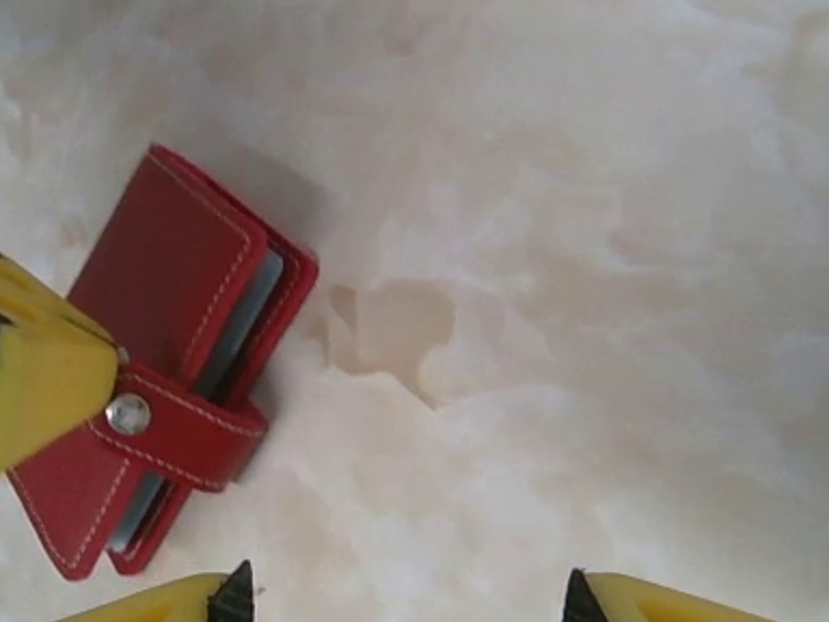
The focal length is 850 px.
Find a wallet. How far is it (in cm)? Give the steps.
Location: (193, 284)
Opposite edges: (104, 549), (225, 191)
Size in pixels = sqrt((225 - 104)^2 + (549 - 191)^2) = 378 px
Actual size ≈ 9.7 cm
Distance = focal length * actual size / size in pixels = 850 * 9.7 / 378 = 21.8 cm
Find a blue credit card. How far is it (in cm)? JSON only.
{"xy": [150, 491], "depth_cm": 22.4}
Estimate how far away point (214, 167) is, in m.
0.26
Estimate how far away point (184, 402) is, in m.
0.20
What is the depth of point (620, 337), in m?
0.17
